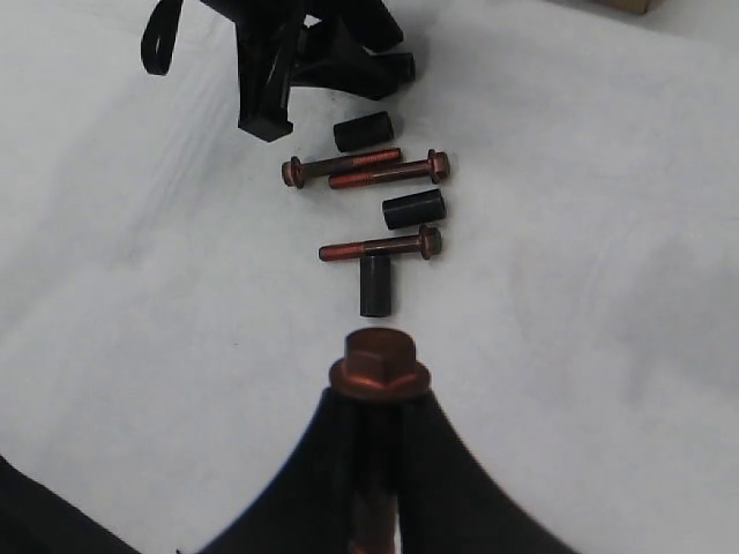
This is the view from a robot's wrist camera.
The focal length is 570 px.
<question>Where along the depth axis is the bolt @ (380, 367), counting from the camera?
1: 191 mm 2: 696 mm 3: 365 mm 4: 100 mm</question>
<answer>4: 100 mm</answer>
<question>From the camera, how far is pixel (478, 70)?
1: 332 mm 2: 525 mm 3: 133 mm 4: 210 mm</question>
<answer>1: 332 mm</answer>
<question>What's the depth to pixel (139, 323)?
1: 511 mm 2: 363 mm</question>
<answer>2: 363 mm</answer>
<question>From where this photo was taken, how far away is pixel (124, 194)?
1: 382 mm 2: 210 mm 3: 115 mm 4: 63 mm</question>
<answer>1: 382 mm</answer>
